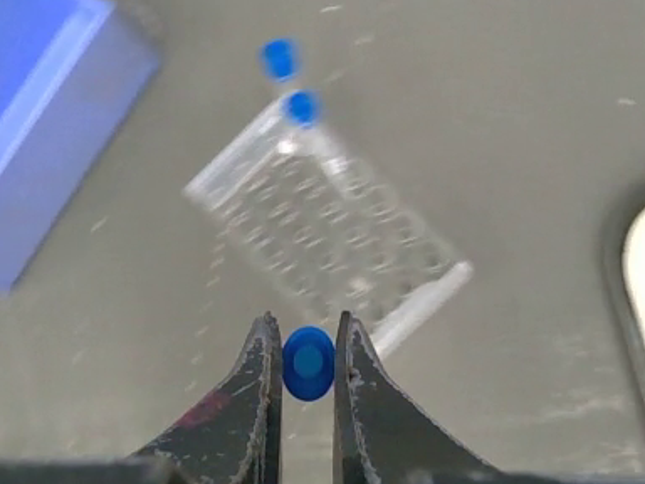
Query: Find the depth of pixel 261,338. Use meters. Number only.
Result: 0.13
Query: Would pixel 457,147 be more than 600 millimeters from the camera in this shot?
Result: Nope
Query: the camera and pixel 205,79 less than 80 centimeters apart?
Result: Yep
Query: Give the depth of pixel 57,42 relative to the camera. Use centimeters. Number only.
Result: 41
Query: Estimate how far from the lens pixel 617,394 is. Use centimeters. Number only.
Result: 32
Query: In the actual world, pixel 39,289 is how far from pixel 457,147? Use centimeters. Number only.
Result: 26
